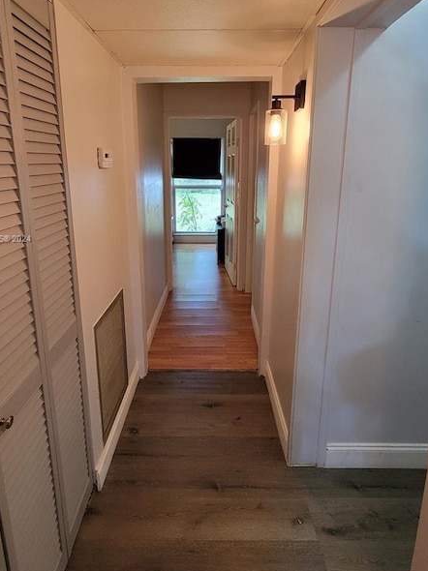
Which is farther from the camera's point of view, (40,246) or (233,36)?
(233,36)

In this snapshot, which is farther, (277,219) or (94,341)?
(277,219)

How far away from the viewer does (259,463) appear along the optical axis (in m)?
2.01

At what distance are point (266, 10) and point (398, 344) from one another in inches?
64.6

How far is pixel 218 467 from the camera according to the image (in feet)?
6.48

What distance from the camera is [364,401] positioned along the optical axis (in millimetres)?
1819

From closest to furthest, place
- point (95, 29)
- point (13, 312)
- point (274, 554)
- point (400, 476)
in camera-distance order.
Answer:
1. point (13, 312)
2. point (95, 29)
3. point (274, 554)
4. point (400, 476)

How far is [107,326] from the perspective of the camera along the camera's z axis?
6.10 ft

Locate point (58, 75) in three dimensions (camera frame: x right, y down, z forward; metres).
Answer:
(-0.58, -0.79, 1.11)

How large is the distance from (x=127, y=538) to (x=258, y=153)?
2.93 m

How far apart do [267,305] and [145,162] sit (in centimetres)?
153

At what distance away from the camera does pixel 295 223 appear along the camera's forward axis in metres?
1.67

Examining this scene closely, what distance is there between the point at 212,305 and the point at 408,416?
232 cm

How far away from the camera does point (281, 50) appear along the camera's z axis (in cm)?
164

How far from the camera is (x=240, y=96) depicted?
3.25 metres

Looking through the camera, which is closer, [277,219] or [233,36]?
[233,36]

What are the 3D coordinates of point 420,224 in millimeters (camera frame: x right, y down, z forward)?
(956, -297, 1471)

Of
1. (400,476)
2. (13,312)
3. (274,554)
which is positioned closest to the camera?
(13,312)

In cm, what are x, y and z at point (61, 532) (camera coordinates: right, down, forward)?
(-60, 95, 144)

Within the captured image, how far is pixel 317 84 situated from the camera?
4.12 feet

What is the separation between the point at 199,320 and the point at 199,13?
2772 millimetres

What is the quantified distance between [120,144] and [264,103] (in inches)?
55.8

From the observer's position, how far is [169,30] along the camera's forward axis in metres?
1.33
